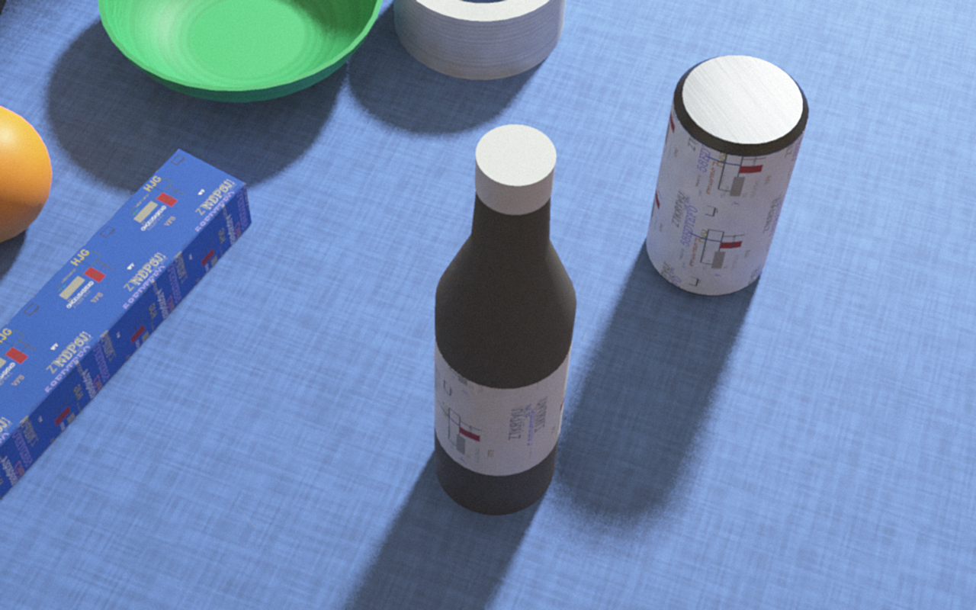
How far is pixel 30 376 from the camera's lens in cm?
73.0

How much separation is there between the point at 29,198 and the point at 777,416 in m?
0.403

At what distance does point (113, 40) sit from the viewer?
2.790ft

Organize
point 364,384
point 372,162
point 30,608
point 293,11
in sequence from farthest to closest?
point 293,11
point 372,162
point 364,384
point 30,608

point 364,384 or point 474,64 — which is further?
point 474,64

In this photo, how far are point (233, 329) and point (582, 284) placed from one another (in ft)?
0.613

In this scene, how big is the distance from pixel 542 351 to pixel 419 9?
0.320 metres

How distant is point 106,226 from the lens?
78.4cm

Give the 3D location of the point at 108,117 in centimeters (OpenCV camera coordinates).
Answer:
(-21.9, -10.9, 87.5)

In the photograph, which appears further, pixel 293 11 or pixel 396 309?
pixel 293 11

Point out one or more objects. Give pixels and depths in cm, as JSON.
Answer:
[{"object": "bottle", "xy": [503, 334], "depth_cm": 61.4}]

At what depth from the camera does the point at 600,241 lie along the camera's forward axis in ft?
2.734

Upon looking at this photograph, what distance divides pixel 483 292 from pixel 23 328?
0.268 metres

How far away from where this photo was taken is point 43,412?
0.728 metres

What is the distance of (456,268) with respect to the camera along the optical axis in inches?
24.30

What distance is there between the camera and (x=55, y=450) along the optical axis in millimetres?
747

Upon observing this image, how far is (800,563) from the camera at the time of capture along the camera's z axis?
724mm

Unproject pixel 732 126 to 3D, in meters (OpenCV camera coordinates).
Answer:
(0.117, -0.085, 0.721)
